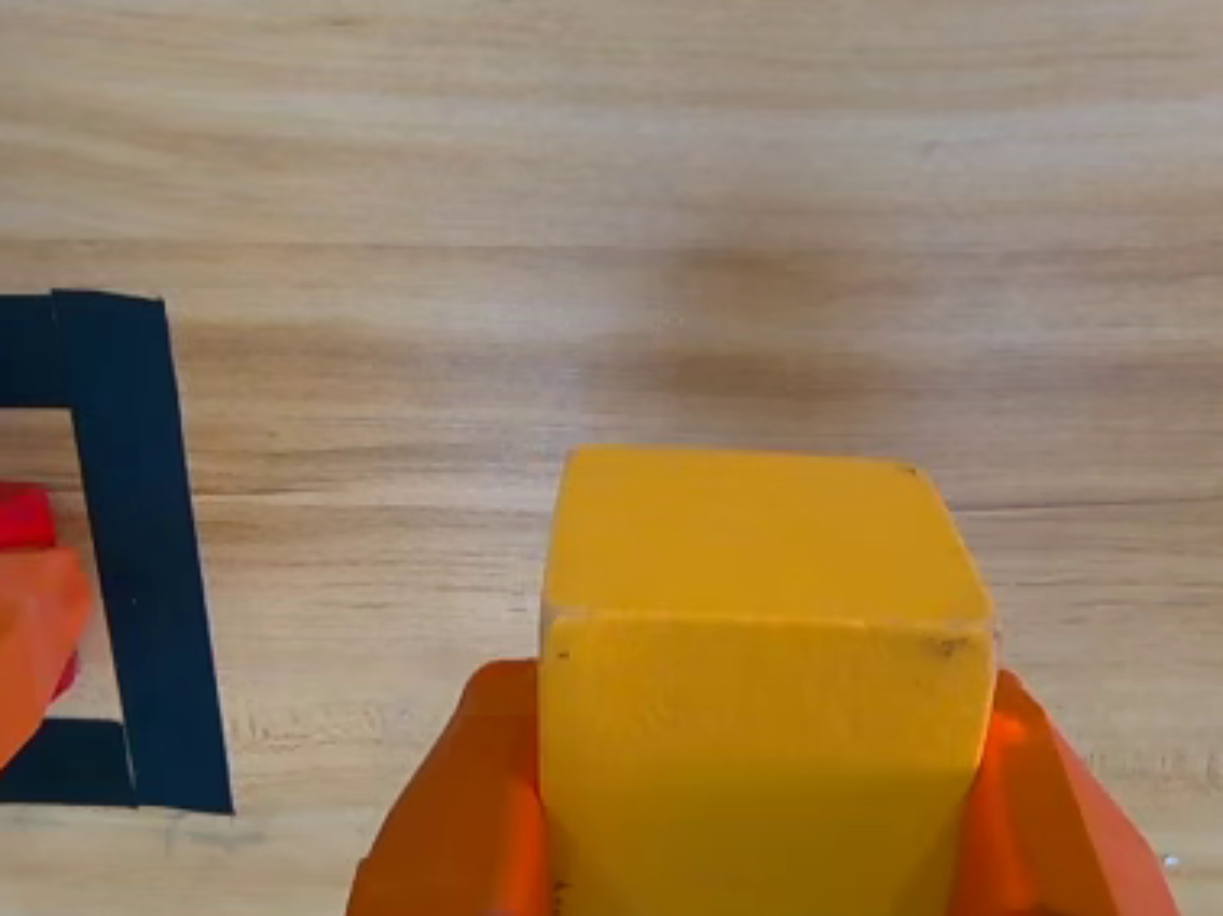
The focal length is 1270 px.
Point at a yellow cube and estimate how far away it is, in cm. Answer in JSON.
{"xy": [765, 632], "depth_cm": 11.0}
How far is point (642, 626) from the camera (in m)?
0.11
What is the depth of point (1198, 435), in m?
0.22
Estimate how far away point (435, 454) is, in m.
0.22
